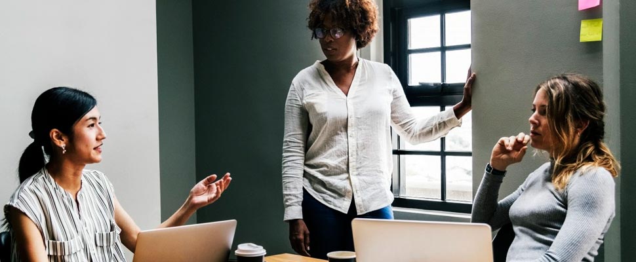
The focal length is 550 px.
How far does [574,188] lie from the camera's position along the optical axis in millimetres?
1567

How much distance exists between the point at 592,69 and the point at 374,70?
0.87 metres

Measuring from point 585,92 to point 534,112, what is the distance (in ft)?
0.58

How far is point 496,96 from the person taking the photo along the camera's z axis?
89.0 inches

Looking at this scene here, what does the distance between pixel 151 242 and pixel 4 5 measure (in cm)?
116

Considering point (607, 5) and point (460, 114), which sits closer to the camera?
point (607, 5)

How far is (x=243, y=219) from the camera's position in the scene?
12.6 ft

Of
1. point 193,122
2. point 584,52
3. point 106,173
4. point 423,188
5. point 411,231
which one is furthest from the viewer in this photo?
point 193,122

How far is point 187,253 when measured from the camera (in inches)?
61.9

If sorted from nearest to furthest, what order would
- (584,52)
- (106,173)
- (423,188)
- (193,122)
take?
(584,52), (106,173), (423,188), (193,122)

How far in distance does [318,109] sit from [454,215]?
3.57ft

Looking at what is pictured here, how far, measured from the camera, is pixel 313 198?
7.73 ft

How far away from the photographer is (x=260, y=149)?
371 centimetres

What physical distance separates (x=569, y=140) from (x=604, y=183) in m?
0.18

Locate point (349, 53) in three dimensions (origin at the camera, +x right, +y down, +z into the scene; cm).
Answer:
(13, -34, 239)

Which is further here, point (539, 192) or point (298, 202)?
point (298, 202)

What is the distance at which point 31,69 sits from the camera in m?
2.12

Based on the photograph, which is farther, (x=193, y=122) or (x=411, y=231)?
(x=193, y=122)

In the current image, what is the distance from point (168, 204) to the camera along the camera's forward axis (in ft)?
13.4

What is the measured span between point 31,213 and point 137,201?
34.0 inches

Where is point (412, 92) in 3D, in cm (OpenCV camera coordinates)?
(53, -22, 315)

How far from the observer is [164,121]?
4.03 metres

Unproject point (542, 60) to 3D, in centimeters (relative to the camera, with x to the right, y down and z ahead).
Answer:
(86, -27, 213)
